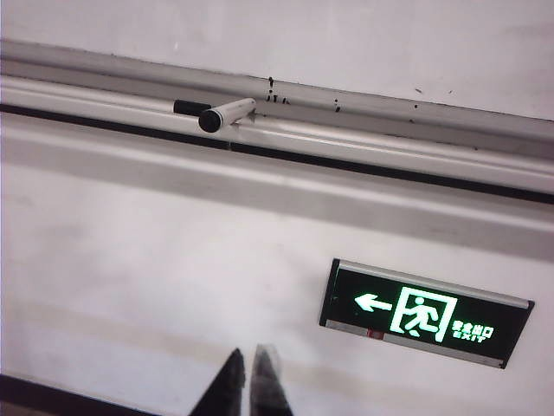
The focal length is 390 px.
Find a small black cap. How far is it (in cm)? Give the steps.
Pixel: (209, 120)
Edges: (199, 121), (221, 121)
Apparent size = 221 - 199 = 22 px
Actual size ≈ 1.5 cm
Depth = focal length · actual size / apparent size = 390 · 1.5 / 22 = 26.6 cm
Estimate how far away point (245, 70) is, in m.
0.370
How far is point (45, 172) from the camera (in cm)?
44.6
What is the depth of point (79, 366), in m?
0.568
